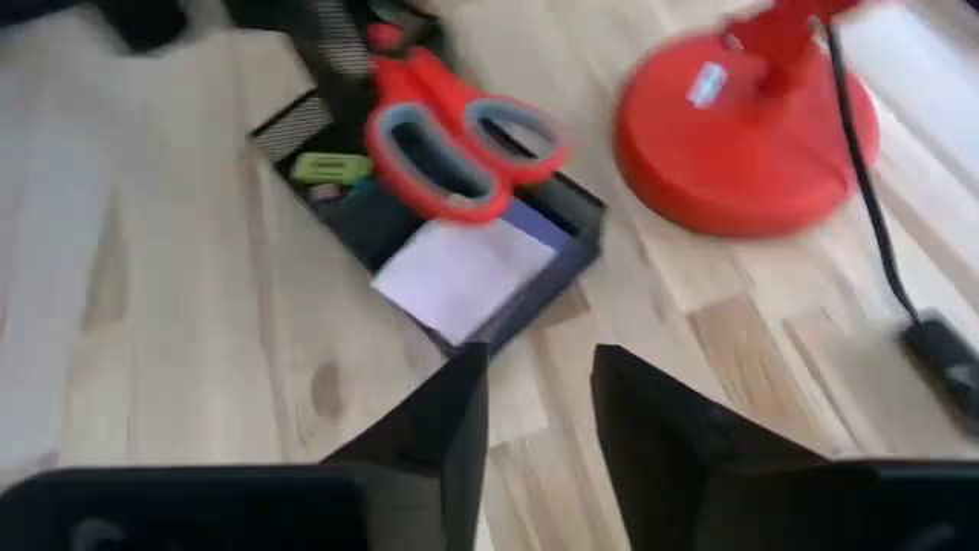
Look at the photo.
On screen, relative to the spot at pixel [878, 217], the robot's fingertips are lower.
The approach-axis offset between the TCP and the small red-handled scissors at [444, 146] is 141 mm.
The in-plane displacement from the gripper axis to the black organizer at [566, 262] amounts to 24 mm right and 28 mm down.
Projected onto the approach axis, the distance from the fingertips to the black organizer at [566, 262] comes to 148 mm.
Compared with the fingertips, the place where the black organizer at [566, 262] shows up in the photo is higher.
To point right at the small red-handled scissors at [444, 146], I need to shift 36 mm left and 31 mm up.
